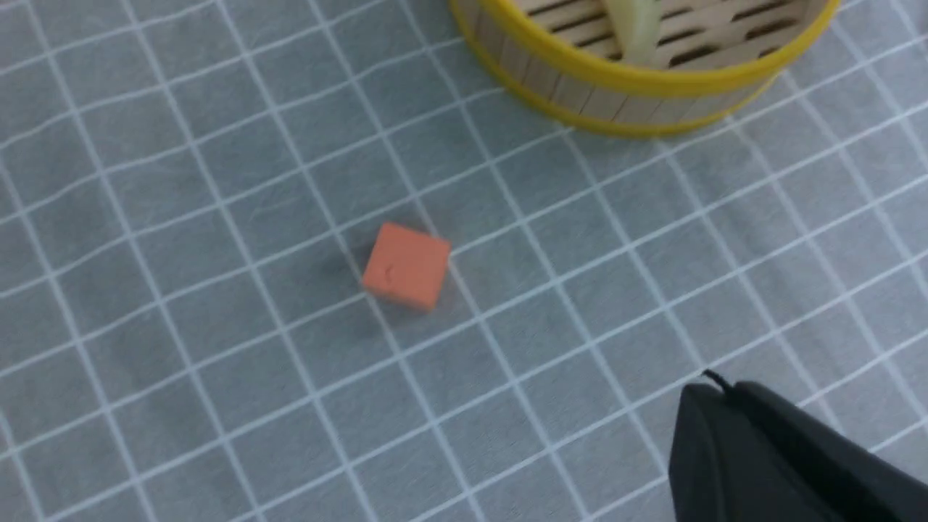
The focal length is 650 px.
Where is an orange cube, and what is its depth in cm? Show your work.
Location: (407, 265)
Endpoints: (370, 255), (444, 279)
Apparent size = sqrt((444 - 370)^2 + (279 - 255)^2) = 78 px
Actual size: about 3.9 cm
Distance = focal length * actual size / apparent size = 650 * 3.9 / 78 = 32.5 cm
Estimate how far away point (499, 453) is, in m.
0.344
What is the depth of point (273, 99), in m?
0.380
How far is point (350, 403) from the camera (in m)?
0.344
